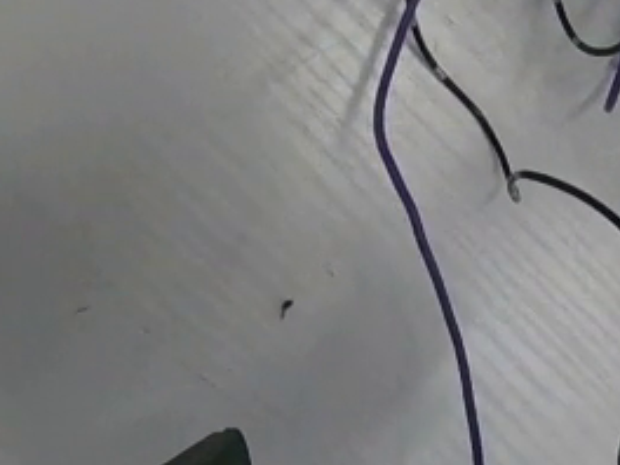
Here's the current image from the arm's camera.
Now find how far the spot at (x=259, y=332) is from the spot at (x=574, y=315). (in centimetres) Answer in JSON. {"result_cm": 6.5}
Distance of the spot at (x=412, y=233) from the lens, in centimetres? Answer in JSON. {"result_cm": 18.4}
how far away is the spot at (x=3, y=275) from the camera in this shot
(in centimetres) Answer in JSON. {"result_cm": 18.0}
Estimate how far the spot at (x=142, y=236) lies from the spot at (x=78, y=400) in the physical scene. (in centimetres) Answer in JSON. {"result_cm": 3.5}
